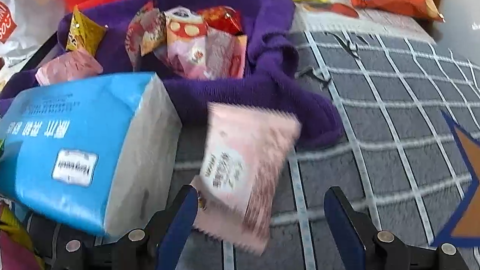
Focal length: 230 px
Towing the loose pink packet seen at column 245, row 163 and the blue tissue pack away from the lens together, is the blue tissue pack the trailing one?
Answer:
yes
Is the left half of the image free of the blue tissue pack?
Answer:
no
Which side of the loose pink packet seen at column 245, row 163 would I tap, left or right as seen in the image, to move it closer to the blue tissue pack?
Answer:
right
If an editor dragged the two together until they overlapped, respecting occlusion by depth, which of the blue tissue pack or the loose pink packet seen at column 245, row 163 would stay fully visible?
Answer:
the blue tissue pack
